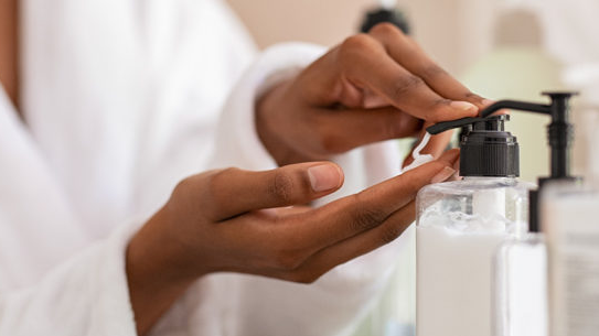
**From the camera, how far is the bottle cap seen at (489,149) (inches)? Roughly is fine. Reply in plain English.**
The camera is 23 inches from the bottle cap seen at (489,149).

